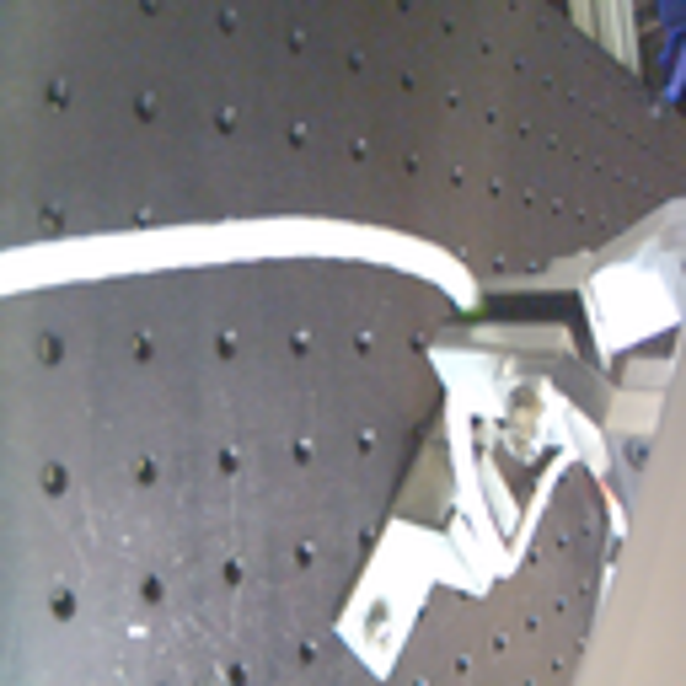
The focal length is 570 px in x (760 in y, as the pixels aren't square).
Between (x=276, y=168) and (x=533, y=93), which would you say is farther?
(x=533, y=93)

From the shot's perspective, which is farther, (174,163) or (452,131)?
(452,131)

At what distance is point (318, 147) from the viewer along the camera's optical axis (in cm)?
18.2

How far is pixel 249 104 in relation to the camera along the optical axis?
6.57 inches

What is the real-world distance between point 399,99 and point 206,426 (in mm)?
115

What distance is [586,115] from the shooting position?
29.2cm

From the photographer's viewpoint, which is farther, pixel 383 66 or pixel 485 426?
pixel 485 426

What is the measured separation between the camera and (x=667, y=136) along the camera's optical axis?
372 millimetres

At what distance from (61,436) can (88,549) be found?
2.3 cm

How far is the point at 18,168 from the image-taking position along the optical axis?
0.126 m

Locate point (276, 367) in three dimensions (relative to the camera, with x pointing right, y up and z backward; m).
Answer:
(-0.019, -0.004, -0.171)

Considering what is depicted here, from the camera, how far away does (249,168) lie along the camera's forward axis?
0.167 metres

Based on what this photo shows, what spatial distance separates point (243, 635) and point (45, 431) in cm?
7.3

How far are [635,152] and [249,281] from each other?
28.7 centimetres

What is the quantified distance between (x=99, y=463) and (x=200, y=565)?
37mm

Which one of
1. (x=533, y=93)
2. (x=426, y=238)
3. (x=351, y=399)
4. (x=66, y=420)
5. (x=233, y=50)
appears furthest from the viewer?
(x=533, y=93)

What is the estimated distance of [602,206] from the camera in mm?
299

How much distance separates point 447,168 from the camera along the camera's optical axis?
21.9 centimetres

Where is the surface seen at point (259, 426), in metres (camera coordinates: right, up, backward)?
(-0.024, -0.017, -0.167)

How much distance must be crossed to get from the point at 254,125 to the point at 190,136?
0.022 m

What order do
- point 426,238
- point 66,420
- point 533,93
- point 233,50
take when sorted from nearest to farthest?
point 66,420, point 233,50, point 426,238, point 533,93

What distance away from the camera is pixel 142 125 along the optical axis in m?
0.147

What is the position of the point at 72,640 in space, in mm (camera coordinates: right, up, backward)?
(-70, -57, -131)
